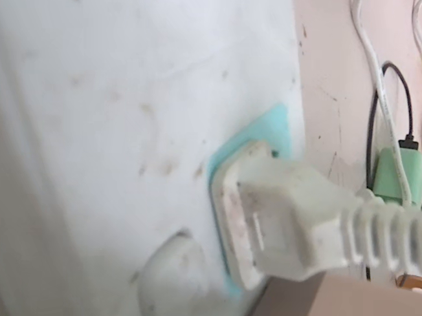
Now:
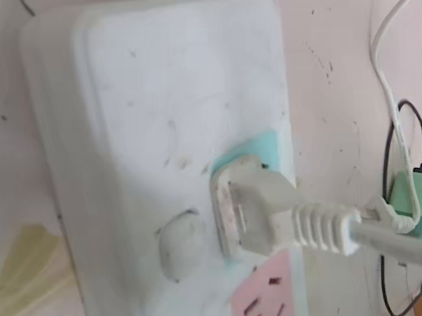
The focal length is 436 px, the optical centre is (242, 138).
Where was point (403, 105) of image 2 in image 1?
[387, 69]
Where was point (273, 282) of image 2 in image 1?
out of view
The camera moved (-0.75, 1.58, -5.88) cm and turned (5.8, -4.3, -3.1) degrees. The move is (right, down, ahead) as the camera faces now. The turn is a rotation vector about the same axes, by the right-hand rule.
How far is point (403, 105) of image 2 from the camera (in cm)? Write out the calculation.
Same point in image 1: (387, 69)
Lens distortion: small, but non-square pixels can throw off triangulation
Depth by eye: about 34.6 cm
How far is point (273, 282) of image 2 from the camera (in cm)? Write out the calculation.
Same point in image 1: out of view, so can't triangulate
Depth by eye: about 16.6 cm
